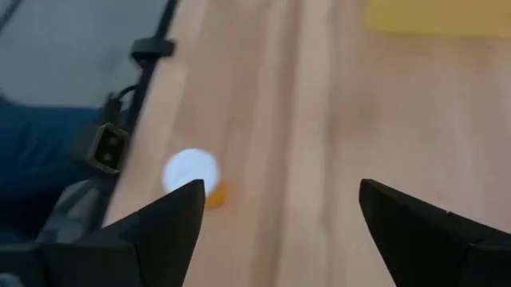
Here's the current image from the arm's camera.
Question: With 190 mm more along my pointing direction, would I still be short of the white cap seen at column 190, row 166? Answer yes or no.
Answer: no

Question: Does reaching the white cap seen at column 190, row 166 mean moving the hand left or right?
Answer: left

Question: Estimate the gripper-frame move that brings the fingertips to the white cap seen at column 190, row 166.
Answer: 66 mm left, 37 mm down, 98 mm forward

